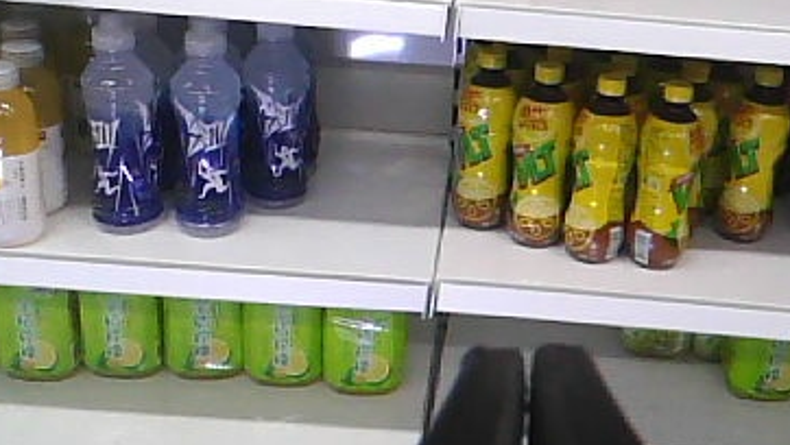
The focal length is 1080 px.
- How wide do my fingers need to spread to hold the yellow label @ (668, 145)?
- About 0.056 m, judging by the image.
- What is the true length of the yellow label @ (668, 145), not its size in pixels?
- Probably 0.121 m.
